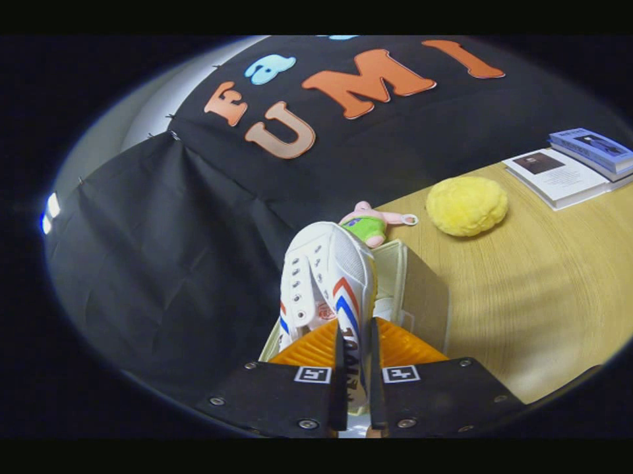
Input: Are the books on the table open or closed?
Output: The books are closed.
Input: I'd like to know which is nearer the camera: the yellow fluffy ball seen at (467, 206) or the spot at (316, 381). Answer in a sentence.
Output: The spot at (316, 381) is nearer the lens.
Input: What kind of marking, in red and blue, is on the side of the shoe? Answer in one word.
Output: Stripes
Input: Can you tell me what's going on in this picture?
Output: A gripper with orange fingers is at a white sneaker above a box, beside a wooden table with a yellow fluffy ball, a pink and green plush toy and some books, with large letters on a black backdrop behind.
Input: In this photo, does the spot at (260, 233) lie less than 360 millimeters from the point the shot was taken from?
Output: No.
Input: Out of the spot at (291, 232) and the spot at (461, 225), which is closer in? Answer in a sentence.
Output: The spot at (461, 225) is nearer the lens.
